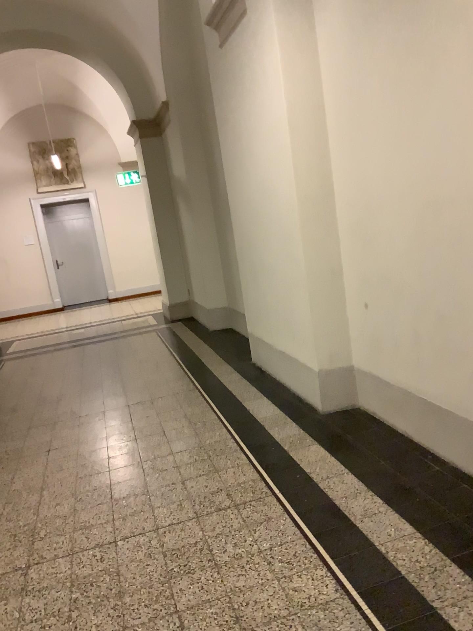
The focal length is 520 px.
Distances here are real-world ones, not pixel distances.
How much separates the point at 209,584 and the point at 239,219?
3.31m

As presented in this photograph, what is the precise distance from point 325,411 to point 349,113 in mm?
1919

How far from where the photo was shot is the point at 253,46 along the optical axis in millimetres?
3570

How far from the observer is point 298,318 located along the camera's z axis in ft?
12.2

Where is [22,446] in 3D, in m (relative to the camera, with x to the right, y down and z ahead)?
(-1.56, 1.01, 3.85)

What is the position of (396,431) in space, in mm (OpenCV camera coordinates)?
(968, 737, 3152)

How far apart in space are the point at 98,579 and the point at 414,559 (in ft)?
4.24

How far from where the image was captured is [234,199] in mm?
4824

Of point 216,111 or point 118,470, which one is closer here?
point 118,470

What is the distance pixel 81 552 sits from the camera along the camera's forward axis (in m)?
2.42

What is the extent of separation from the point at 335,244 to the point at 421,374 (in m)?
1.10

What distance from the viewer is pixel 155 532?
2.49 metres

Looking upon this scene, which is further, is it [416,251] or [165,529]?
[416,251]

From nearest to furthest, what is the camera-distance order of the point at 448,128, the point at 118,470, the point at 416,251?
the point at 448,128 < the point at 416,251 < the point at 118,470

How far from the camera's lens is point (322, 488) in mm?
2645

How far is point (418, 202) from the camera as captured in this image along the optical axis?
2.59 meters

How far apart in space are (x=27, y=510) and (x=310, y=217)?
7.97ft

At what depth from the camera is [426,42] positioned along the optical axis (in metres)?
2.31

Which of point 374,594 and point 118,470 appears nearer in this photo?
point 374,594

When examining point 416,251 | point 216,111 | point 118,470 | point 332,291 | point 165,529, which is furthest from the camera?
point 216,111

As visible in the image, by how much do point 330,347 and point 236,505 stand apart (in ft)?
4.54

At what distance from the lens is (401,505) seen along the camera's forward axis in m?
2.39

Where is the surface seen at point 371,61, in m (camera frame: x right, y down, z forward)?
(0.71, -1.28, 2.73)
